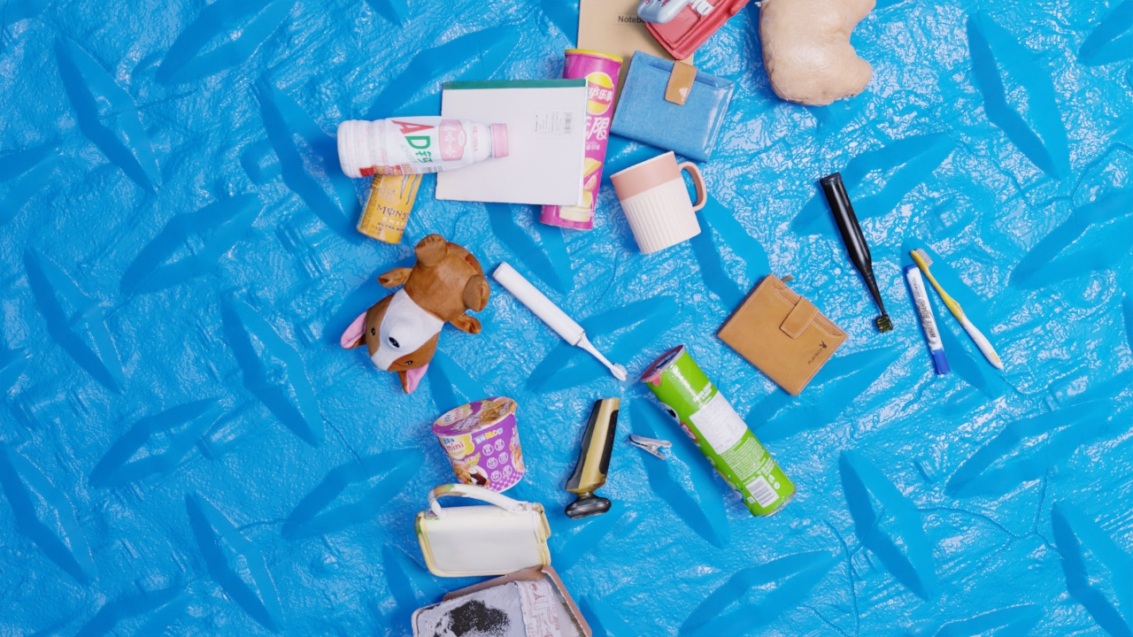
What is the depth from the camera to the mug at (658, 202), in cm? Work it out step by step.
Edge pixels: (648, 159), (680, 242)
True span across the view ~ 11.1 cm
Span in the image = sqrt((680 - 648)**2 + (242 - 159)**2) = 89 px
Focal length ~ 810 px
Depth = focal length * true span / span in the image = 810 * 11.1 / 89 = 101.0 cm
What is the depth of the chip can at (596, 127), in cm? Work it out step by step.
Edge pixels: (594, 50), (565, 228)
True span across the view ~ 22.2 cm
Span in the image = sqrt((594 - 565)**2 + (228 - 50)**2) = 180 px
Depth = focal length * true span / span in the image = 810 * 22.2 / 180 = 99.9 cm
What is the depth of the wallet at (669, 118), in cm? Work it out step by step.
Edge pixels: (622, 89), (722, 122)
True span across the view ~ 13.1 cm
Span in the image = sqrt((722 - 622)**2 + (122 - 89)**2) = 105 px
Depth = focal length * true span / span in the image = 810 * 13.1 / 105 = 101.1 cm
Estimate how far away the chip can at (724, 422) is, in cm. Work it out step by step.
Edge pixels: (658, 358), (779, 509)
True span across the view ~ 24.8 cm
Span in the image = sqrt((779 - 658)**2 + (509 - 358)**2) = 193 px
Depth = focal length * true span / span in the image = 810 * 24.8 / 193 = 104.1 cm
